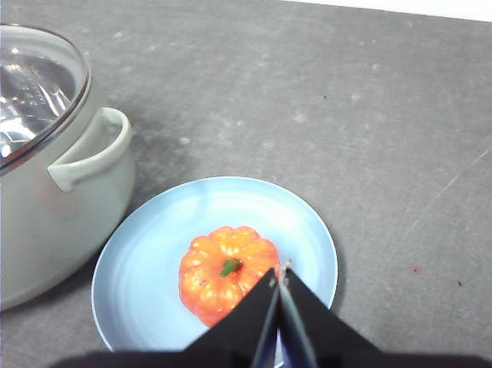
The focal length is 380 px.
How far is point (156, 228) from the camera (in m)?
0.36
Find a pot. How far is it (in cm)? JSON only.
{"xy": [66, 170], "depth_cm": 26.1}
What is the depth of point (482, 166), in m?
0.42
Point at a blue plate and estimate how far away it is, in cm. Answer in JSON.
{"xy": [139, 311], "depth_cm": 31.5}
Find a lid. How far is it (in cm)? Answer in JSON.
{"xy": [44, 72], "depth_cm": 36.9}
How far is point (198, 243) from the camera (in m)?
0.29
